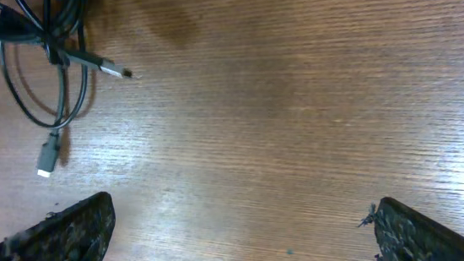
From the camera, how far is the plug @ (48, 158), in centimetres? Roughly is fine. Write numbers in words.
twenty-three centimetres
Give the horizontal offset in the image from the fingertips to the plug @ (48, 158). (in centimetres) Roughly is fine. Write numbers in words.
left seventeen centimetres
